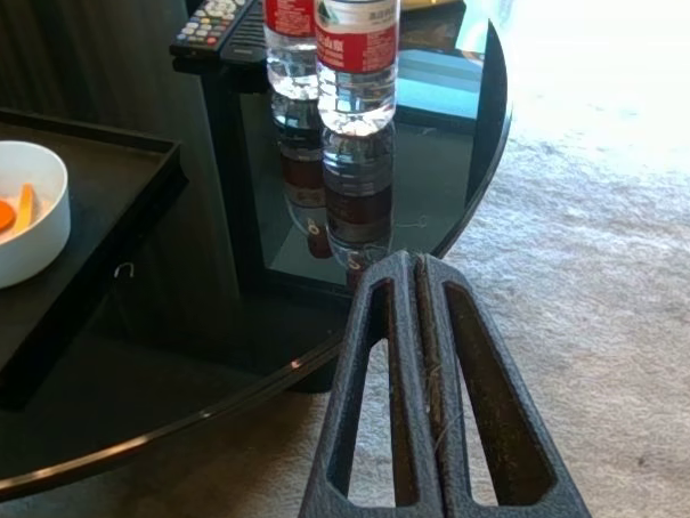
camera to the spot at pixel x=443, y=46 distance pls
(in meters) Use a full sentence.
From the viewpoint of this photo, the spot at pixel x=443, y=46 is 0.734 meters away.

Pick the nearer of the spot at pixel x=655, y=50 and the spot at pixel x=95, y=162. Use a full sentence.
Depth-wise, of the spot at pixel x=655, y=50 and the spot at pixel x=95, y=162, the nearer is the spot at pixel x=95, y=162.

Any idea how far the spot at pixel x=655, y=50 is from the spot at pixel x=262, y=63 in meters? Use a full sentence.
The Euclidean distance from the spot at pixel x=655, y=50 to the spot at pixel x=262, y=63 measures 1.139 meters.

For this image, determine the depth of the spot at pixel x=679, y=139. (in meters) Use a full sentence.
Along the camera's viewing axis, the spot at pixel x=679, y=139 is 1.330 meters out.

